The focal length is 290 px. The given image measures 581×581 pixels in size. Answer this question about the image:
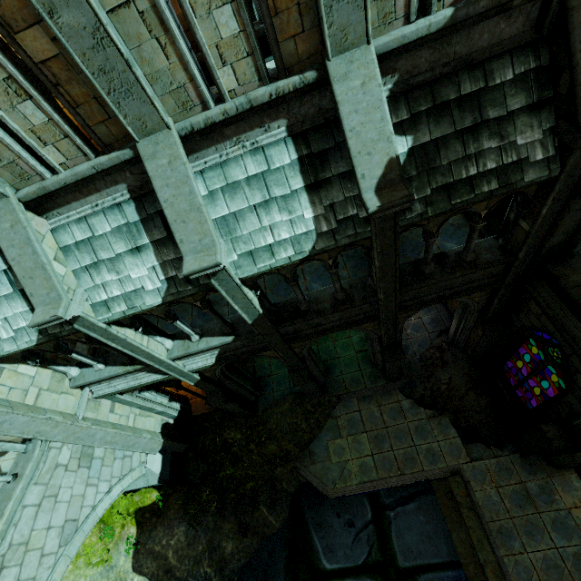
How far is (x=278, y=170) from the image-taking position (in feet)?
17.1

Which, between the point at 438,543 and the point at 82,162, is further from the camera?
the point at 438,543

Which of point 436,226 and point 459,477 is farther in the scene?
point 459,477

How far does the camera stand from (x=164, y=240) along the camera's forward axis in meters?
5.69

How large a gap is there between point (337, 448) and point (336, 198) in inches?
392

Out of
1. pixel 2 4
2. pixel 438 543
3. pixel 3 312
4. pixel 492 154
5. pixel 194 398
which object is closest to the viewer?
pixel 2 4

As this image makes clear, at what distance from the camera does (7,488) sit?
7.08 meters

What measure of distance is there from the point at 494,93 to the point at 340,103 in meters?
2.58

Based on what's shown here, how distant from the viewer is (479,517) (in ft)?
30.2

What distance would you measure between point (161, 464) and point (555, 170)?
1415cm

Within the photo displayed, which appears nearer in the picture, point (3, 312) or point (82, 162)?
point (82, 162)

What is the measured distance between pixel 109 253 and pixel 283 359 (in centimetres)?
560

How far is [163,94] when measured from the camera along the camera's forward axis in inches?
175

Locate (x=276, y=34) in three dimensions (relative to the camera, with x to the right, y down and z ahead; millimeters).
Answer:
(-197, -3577, 4066)

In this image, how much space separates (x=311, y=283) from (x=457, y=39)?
20.7 ft

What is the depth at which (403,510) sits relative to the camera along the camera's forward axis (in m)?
10.0

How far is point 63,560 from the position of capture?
7.52 meters

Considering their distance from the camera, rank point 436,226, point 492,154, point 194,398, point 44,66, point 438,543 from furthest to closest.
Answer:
point 194,398, point 438,543, point 436,226, point 492,154, point 44,66

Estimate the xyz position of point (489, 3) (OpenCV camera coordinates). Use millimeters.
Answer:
(2757, -3976, 4020)

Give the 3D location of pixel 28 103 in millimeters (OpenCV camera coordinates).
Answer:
(-3863, -2752, 4285)

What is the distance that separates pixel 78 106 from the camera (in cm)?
440

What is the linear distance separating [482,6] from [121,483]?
572 inches

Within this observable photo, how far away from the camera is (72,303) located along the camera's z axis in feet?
18.6
